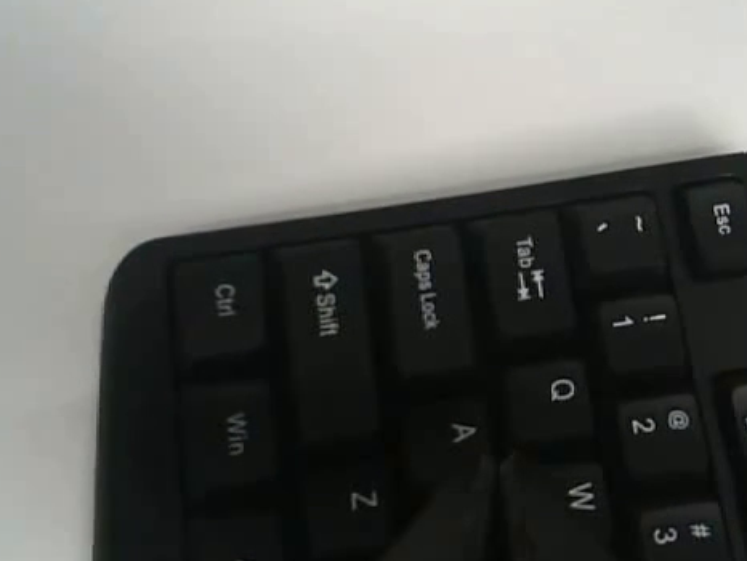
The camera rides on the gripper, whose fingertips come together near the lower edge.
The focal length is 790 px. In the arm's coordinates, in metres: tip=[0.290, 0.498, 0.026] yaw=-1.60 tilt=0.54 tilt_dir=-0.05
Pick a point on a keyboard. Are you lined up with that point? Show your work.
Keyboard: at (375, 326)
Where the gripper would land: (488, 540)
Gap right in the picture ≈ -0.021 m
Gap up in the picture ≈ 0.038 m
Picture right, in the arm's axes = (cos(yaw), sin(yaw)) = (cos(-1.60), sin(-1.60)) = (-0.029, -1.000)
Picture up, in the arm's axes = (-sin(yaw), cos(yaw)) = (1.000, -0.029)
Move = gap right × picture right + gap up × picture up = -0.021 × (-0.029, -1.000) + 0.038 × (1.000, -0.029) = (0.039, 0.020) m
Goal = tip + move = (0.290, 0.498) + (0.039, 0.020) = (0.329, 0.518) m
Distance to move = √(0.039² + 0.020²) = 0.044 m
Lined up (within 0.02 m)? 0.044 ≥ 0.02, so no
